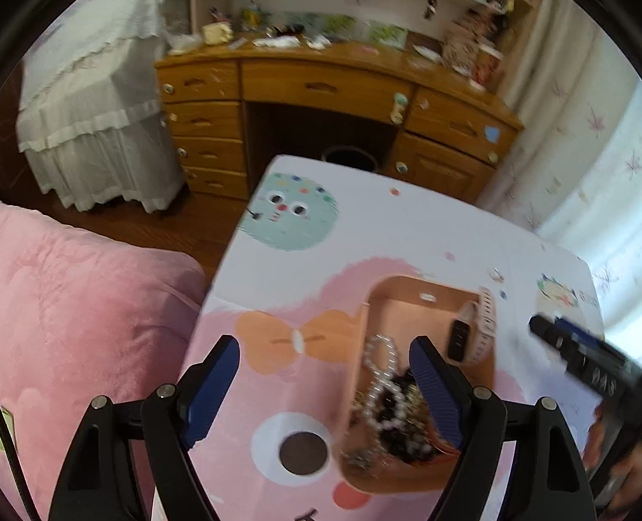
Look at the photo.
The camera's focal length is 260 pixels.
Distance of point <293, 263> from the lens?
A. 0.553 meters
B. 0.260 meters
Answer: B
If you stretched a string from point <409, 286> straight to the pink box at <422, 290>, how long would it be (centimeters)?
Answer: 1.4 centimeters
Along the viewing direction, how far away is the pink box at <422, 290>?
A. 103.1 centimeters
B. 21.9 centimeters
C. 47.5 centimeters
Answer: B
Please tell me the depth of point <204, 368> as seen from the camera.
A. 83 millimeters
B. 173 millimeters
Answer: A
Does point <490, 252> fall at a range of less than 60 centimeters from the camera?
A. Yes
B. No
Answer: A
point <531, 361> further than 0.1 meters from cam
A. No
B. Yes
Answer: B
